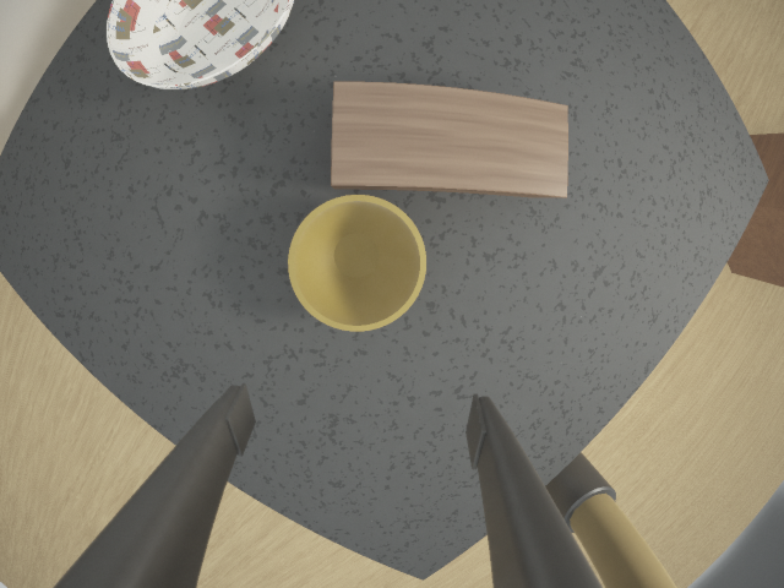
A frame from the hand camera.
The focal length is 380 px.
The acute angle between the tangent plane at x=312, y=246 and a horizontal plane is 59 deg.
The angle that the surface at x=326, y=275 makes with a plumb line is 41 deg.
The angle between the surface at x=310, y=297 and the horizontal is 76 deg.
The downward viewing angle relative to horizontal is 75 deg.
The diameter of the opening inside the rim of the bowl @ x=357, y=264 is 9.4 centimeters.
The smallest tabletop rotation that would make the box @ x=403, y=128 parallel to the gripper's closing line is 0 deg.
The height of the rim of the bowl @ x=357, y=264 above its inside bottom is 5.3 centimeters.
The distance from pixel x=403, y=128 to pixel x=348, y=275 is 13.9 centimeters.
